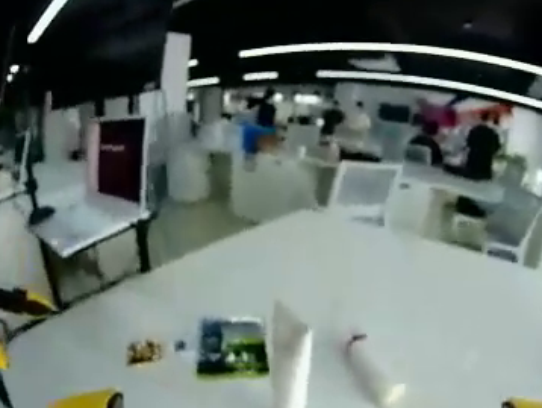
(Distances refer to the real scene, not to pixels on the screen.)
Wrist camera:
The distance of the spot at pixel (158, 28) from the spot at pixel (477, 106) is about 435 centimetres.
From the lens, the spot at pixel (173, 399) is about 38 centimetres away.
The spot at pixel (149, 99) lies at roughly 408 centimetres from the camera.
